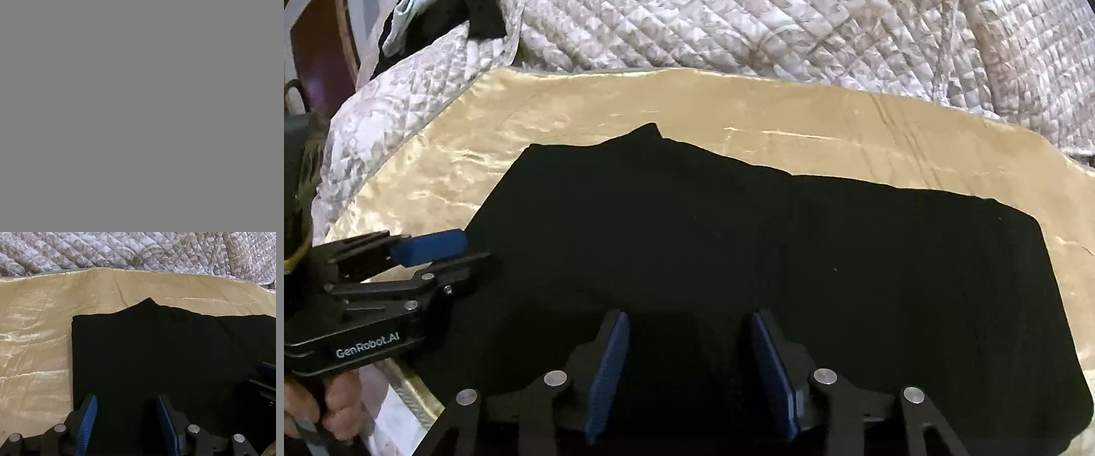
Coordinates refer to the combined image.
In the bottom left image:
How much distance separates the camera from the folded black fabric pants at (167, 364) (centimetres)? 15.0 centimetres, roughly.
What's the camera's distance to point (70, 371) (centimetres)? Around 14.6 centimetres.
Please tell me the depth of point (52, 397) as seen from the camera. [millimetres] I'd estimate 121 millimetres.
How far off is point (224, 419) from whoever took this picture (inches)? Roughly 4.5 inches.
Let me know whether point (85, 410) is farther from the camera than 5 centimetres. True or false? True
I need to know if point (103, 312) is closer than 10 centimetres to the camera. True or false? False
